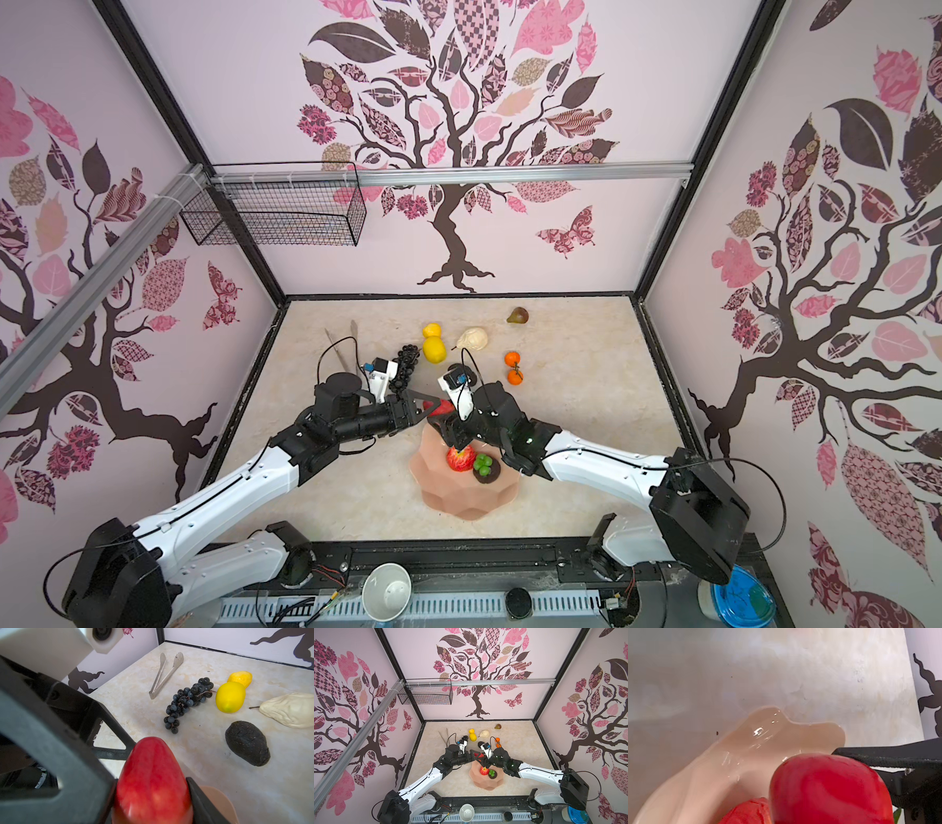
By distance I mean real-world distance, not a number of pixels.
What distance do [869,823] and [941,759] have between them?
0.188 feet

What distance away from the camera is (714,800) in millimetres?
246

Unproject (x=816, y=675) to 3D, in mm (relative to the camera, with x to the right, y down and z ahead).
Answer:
(47, -67, 377)

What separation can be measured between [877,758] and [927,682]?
64.9 centimetres

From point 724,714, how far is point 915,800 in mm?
191

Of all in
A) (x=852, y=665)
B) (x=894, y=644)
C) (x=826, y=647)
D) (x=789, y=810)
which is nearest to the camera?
(x=789, y=810)

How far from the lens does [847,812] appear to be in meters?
0.10

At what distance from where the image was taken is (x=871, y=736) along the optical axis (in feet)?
1.50

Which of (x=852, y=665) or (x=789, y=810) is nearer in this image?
(x=789, y=810)

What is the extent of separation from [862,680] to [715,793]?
312 mm

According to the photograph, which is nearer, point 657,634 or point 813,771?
point 813,771

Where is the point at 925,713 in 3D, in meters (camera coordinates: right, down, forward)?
(0.392, -0.030, 0.681)

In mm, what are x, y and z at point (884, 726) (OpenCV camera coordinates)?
(193, 1, 492)

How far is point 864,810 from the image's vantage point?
10.0cm

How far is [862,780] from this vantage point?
0.352 feet

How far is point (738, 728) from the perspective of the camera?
21.7 centimetres

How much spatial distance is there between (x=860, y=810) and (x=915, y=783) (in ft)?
0.22

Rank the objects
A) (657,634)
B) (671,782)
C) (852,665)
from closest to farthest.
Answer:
1. (671,782)
2. (657,634)
3. (852,665)

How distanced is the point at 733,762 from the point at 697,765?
41 mm

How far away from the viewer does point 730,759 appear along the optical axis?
23.6 centimetres

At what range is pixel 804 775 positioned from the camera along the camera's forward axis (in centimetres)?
10.6

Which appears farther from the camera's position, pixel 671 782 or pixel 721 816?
pixel 721 816

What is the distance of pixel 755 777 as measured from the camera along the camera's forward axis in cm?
27.4
